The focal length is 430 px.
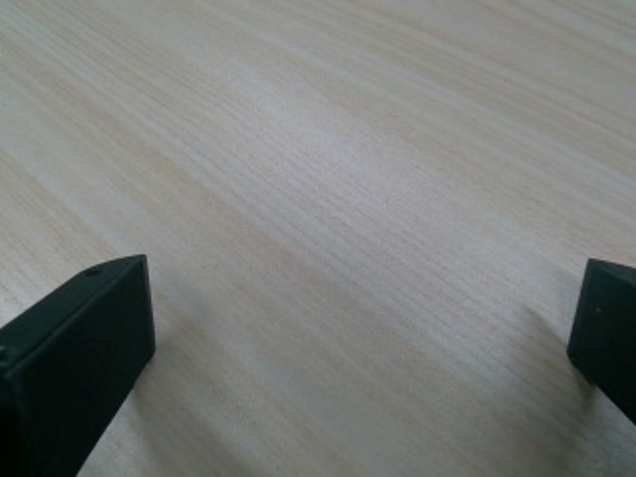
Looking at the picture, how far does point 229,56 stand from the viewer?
0.456 ft

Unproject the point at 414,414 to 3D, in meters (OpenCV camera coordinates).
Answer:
(0.020, 0.037, 0.090)

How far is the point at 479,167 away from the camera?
119mm

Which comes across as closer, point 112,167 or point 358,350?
point 358,350

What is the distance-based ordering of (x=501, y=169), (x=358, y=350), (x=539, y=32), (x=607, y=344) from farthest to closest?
(x=539, y=32), (x=501, y=169), (x=358, y=350), (x=607, y=344)

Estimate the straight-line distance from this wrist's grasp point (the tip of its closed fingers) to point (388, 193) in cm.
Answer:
2.1

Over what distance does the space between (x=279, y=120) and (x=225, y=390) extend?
0.249 ft

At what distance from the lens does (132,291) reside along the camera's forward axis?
76mm

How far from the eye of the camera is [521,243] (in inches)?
4.27

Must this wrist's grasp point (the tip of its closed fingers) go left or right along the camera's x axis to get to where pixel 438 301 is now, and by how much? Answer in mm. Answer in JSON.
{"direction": "right", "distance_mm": 20}

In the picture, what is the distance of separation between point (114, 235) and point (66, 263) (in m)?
0.01

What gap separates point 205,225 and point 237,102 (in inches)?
1.68

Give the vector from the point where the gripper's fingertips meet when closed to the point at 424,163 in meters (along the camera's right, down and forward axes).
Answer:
(0.021, -0.027, 0.007)

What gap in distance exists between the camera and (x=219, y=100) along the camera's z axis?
13.0cm

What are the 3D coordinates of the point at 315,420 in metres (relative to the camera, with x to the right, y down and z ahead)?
(-0.001, 0.038, 0.090)

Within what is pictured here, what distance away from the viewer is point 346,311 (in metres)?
0.10

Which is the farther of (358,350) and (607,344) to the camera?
(358,350)

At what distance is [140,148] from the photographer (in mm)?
122

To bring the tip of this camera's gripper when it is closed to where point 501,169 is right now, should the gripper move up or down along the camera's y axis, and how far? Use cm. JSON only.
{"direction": "up", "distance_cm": 2.5}

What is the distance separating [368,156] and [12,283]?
0.315 ft

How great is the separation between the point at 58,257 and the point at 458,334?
0.10 m

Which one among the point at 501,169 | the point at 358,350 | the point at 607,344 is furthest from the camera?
the point at 501,169

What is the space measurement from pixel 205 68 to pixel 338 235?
0.07 metres

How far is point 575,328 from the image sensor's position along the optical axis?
0.304 ft

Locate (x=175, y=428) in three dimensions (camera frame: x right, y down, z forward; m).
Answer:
(-0.030, 0.040, 0.090)

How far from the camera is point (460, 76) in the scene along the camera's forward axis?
0.442 ft

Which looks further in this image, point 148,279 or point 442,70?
point 442,70
